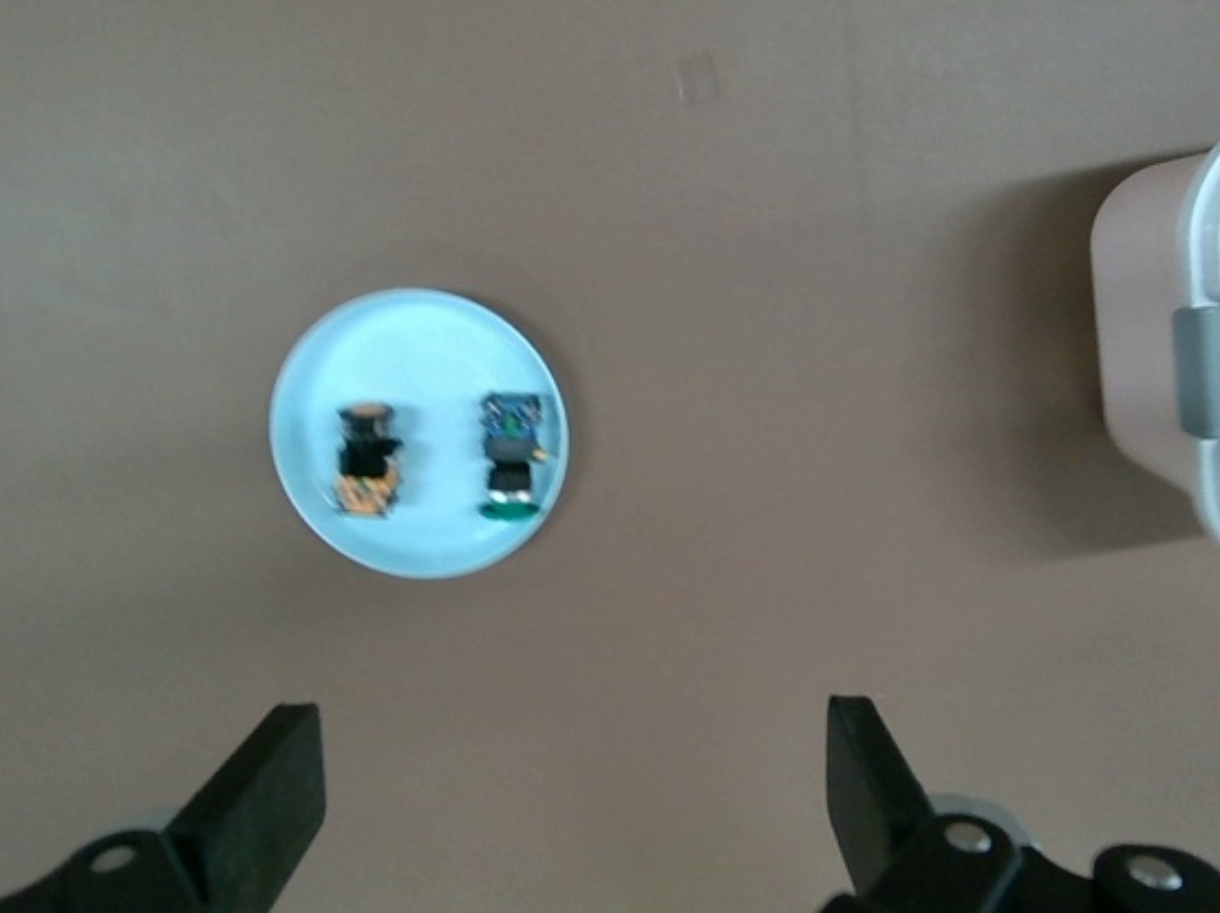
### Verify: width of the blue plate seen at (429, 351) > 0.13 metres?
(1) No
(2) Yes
2

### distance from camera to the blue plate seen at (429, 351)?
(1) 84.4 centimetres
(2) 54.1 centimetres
2

